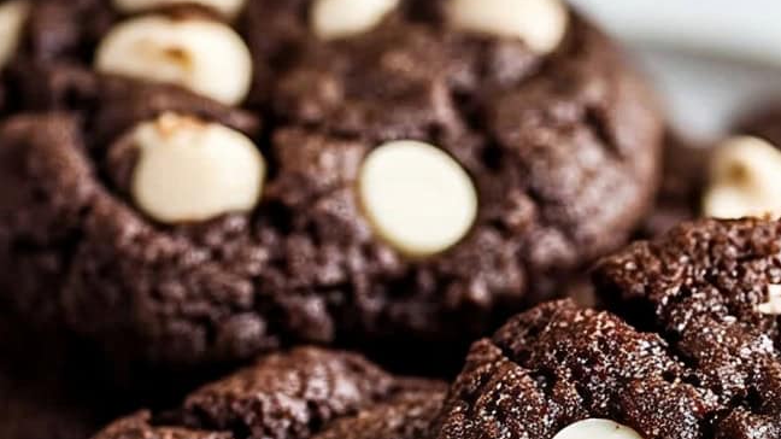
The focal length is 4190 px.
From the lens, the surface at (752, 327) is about 38 cm away.
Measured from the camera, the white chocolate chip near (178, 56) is 41 cm away.
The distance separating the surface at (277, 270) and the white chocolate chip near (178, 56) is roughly 3 cm.
